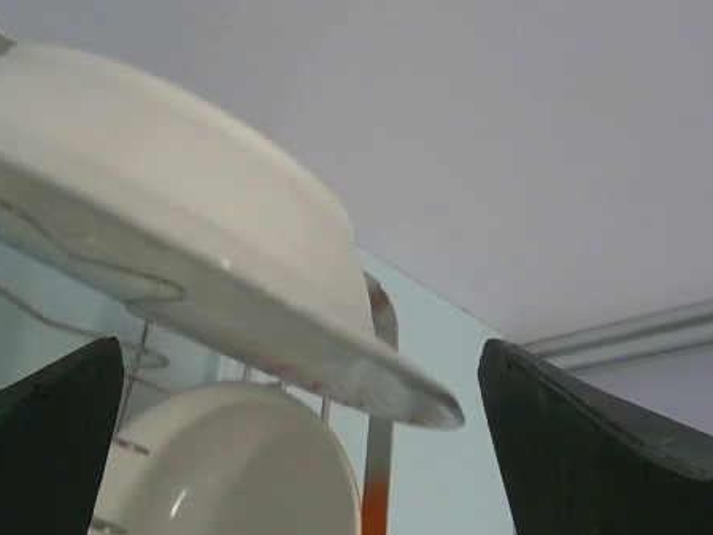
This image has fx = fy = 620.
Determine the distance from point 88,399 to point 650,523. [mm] around 103 mm
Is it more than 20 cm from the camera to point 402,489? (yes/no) yes
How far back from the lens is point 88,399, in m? around 0.125 m
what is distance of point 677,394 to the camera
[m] around 0.538 m
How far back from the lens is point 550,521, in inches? around 4.4 in
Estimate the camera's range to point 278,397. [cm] around 24.1 cm
